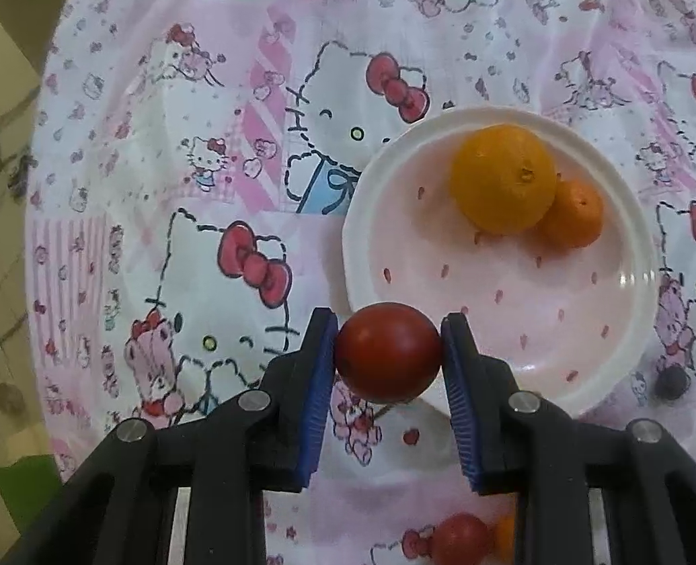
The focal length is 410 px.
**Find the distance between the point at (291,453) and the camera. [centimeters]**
It's 7.6 cm away.

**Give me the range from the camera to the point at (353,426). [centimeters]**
I'd say 20.9 cm.

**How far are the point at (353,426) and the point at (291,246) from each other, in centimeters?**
~10.2 cm

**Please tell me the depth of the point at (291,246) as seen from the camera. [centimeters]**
The camera is 22.4 cm from the point at (291,246).

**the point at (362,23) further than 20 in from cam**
No.

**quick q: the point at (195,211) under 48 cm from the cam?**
Yes.

